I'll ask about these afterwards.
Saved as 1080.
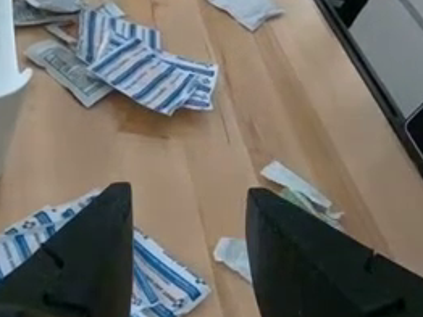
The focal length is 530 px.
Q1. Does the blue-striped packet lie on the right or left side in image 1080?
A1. left

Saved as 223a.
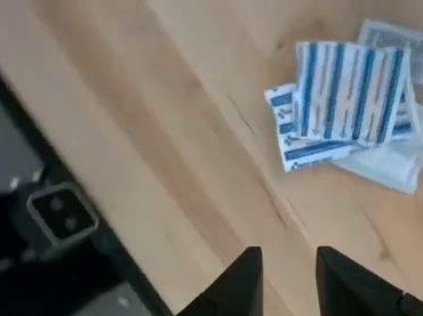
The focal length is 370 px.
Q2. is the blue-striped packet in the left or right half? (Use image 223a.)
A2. right

